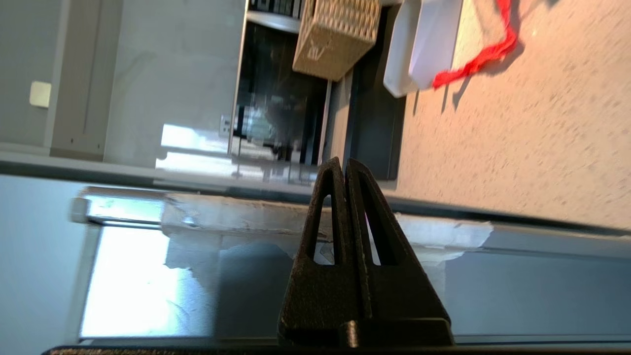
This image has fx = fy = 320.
**Question:** Distance of point x=402, y=57 from the lens? Answer in centimetres.
**Answer:** 50.3 cm

**Question:** Which is farther away in this picture, point x=399, y=59 or point x=333, y=137?
**Answer:** point x=333, y=137

**Question:** Q: distance between point x=402, y=57 and point x=399, y=59? Answer in centimetres.
**Answer:** 0.7 cm

